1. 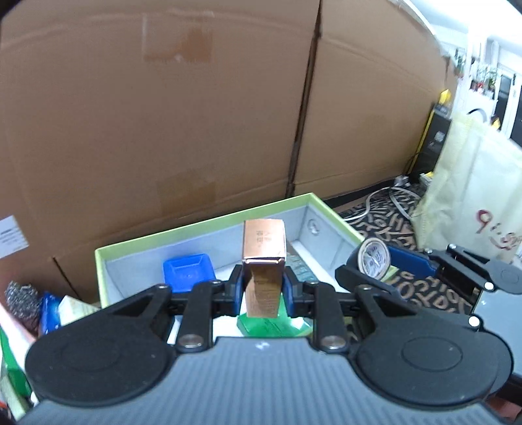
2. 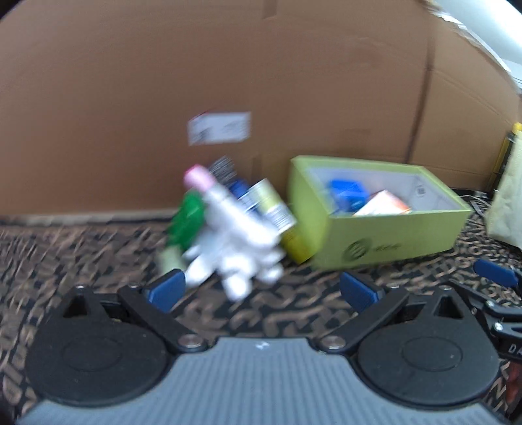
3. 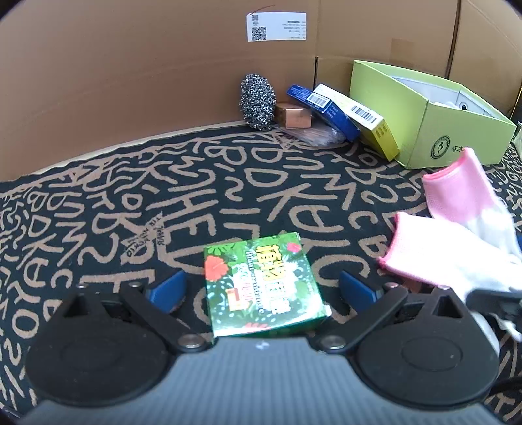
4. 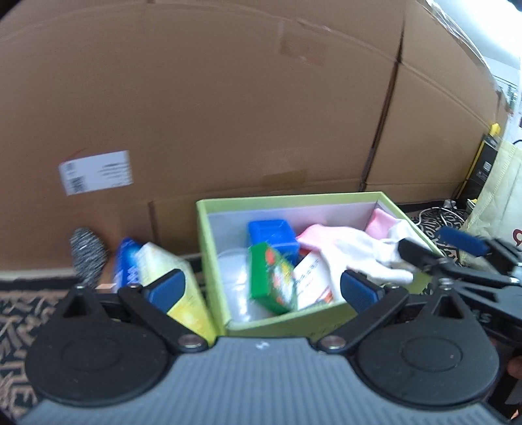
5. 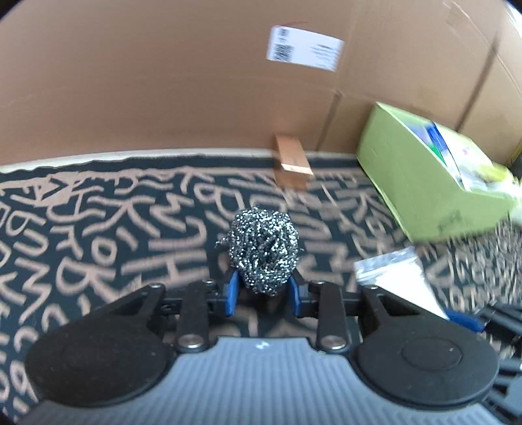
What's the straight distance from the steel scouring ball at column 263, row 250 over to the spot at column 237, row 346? About 6.9 cm.
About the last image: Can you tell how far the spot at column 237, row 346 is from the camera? About 6.2 cm.
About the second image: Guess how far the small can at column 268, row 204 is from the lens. About 31.3 cm.
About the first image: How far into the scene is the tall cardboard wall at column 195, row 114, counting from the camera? About 21.7 cm.
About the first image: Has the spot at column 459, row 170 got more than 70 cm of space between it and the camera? No.
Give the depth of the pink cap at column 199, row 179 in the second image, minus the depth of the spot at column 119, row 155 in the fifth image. 7.9 cm.
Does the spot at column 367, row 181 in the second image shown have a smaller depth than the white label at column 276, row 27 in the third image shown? No.
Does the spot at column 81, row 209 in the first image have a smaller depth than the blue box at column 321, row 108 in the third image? Yes.
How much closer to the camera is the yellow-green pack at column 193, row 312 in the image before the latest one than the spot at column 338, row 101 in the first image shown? 11.7 cm.
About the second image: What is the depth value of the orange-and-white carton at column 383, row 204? About 34.4 cm.
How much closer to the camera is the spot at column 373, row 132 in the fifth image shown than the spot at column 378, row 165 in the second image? 11.4 cm.
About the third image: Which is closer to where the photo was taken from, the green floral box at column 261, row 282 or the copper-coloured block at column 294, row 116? The green floral box.
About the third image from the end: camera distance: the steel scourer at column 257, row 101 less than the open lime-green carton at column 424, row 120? No.
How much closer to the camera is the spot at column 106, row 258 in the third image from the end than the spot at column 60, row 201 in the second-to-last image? 4.7 cm.
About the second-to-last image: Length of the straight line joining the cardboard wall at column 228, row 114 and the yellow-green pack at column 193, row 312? About 20.1 cm.
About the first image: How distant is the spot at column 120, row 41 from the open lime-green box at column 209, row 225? About 20.9 cm.
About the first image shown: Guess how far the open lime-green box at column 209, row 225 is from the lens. About 26.6 cm.
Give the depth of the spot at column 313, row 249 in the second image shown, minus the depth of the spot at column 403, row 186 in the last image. 6.3 cm.
